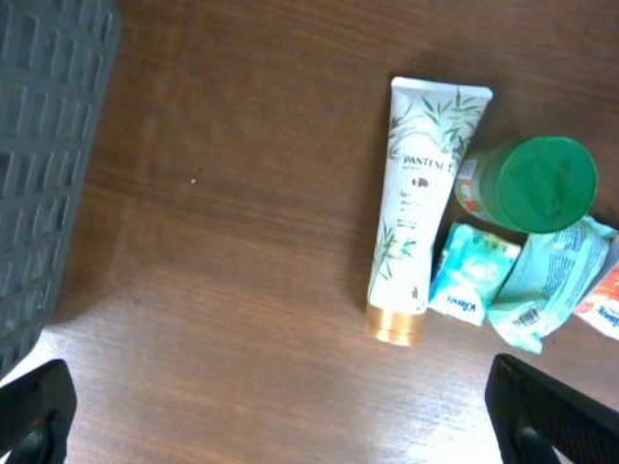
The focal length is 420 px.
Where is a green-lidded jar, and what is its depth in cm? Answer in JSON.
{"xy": [528, 181], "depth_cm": 27.5}
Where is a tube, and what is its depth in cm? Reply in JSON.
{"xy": [439, 108], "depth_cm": 32.7}
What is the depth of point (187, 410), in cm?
40.4
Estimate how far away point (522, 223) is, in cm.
27.9
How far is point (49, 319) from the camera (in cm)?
39.4
